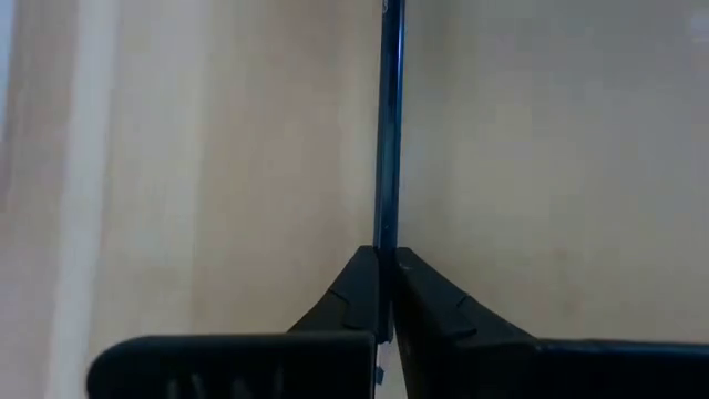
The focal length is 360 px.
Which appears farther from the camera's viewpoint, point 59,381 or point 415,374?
point 59,381

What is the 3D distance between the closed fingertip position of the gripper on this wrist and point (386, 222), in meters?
0.016

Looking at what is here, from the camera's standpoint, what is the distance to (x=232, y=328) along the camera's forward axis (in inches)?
4.65

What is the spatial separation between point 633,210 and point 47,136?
0.680 feet

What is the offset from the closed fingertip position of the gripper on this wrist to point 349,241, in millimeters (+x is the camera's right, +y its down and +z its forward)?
(-13, -6, 13)

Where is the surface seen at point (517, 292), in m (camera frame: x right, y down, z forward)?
(0.054, 0.030, 0.121)

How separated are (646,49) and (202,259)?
17.8cm

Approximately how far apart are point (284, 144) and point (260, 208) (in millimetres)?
24

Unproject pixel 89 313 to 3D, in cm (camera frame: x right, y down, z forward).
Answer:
(-8.9, 3.7, 11.8)

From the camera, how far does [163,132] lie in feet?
0.410

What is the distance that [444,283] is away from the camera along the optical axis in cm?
7.8

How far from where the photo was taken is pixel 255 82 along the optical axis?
0.418 feet

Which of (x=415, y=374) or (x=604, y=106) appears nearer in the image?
(x=415, y=374)

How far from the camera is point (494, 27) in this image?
13.2 centimetres

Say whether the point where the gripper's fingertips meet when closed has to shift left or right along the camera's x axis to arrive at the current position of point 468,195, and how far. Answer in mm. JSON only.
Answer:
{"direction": "right", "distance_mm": 28}

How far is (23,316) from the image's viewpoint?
0.117m

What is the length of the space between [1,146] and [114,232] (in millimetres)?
50

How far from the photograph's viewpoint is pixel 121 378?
3.6 cm

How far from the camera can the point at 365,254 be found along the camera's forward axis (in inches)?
3.83

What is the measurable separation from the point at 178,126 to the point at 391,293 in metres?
0.093

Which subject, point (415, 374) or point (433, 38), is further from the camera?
point (433, 38)

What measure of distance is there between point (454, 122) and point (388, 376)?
0.089 meters

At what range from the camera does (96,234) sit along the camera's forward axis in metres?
0.121

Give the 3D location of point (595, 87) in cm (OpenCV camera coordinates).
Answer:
(8.7, -4.2, 13.0)

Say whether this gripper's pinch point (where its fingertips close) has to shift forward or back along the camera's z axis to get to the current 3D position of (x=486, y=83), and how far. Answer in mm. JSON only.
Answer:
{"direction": "forward", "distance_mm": 20}
